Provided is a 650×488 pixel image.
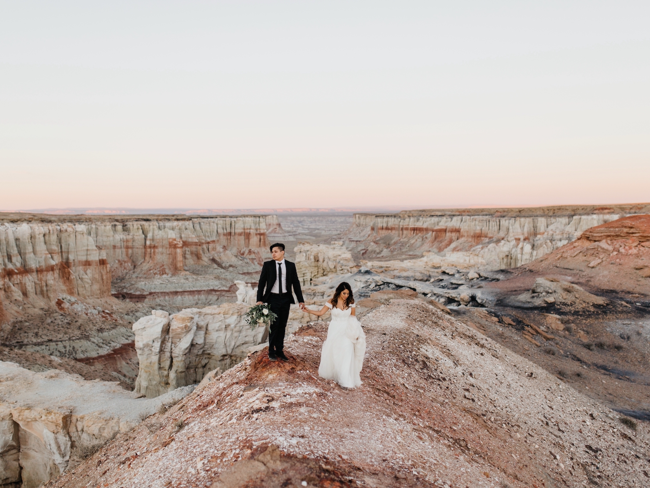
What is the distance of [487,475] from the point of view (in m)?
5.37

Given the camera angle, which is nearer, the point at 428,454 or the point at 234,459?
the point at 234,459

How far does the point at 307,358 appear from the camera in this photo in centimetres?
731

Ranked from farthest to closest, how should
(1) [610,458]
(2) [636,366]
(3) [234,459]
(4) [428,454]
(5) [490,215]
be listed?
1. (5) [490,215]
2. (2) [636,366]
3. (1) [610,458]
4. (4) [428,454]
5. (3) [234,459]

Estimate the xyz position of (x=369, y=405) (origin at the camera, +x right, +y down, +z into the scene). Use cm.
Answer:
(75, 278, 591)

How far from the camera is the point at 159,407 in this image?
7.99 m

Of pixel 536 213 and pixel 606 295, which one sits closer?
pixel 606 295

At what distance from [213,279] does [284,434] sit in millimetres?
47055

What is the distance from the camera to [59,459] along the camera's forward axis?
25.6 feet

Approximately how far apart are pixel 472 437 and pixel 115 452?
6.89 metres

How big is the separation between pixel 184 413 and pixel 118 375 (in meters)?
20.1

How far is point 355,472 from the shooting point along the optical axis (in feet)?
13.0

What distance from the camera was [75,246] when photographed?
33.4 m

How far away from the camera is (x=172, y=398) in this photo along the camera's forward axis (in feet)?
27.6

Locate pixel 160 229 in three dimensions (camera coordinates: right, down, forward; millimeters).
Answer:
(-25234, -2191, 51514)

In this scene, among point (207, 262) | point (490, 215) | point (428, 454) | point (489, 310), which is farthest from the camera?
point (490, 215)

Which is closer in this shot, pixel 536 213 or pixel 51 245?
pixel 51 245

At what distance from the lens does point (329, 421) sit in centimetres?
494

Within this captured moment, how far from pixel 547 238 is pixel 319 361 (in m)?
47.7

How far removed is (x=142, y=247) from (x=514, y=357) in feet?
159

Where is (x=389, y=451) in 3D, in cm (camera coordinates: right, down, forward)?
(88, 288, 475)

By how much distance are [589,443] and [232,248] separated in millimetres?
64918

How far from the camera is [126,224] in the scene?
48767mm
